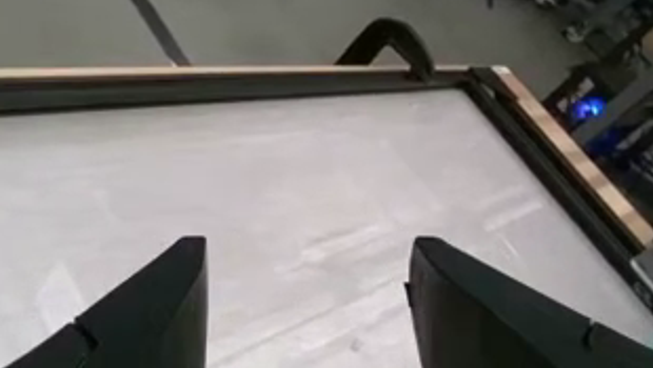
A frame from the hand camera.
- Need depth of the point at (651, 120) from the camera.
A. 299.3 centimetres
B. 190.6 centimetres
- A
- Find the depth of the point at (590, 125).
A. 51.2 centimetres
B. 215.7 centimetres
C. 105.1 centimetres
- B
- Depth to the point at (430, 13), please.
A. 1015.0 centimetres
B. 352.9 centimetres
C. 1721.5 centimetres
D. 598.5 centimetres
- B
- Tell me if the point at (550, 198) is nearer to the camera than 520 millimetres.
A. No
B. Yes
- A
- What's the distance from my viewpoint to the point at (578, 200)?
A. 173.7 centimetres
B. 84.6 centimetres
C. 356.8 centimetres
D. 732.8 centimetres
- B
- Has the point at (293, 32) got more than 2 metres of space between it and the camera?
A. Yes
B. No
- A
